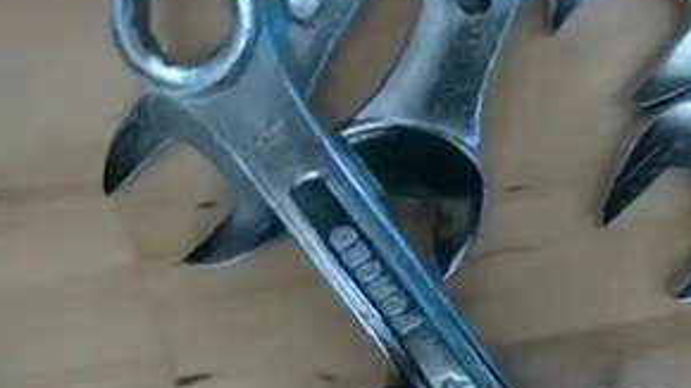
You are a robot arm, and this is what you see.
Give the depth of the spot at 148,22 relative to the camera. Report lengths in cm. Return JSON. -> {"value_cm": 9.8}
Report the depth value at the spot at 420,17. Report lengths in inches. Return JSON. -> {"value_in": 3.6}
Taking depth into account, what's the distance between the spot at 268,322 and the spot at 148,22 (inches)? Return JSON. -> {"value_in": 1.6}
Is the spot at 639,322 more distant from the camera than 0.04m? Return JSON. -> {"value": true}
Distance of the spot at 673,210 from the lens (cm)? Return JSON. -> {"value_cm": 9.1}
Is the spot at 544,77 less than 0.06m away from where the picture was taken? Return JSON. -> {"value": false}
